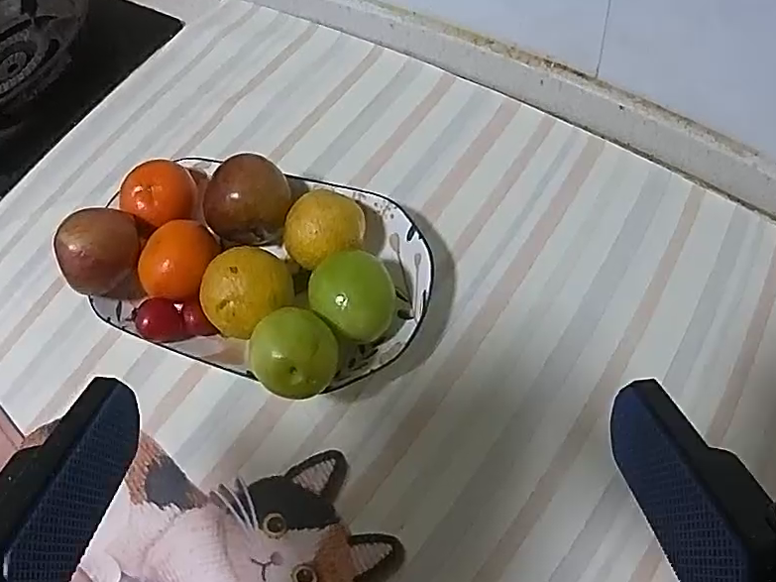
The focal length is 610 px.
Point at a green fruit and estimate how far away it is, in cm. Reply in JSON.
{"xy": [352, 290], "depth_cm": 37.1}
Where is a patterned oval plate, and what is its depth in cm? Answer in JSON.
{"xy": [395, 235], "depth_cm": 43.3}
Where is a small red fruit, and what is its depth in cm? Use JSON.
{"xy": [159, 320], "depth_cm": 39.2}
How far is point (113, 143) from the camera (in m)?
0.556
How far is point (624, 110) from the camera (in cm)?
44.8
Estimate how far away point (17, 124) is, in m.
0.587
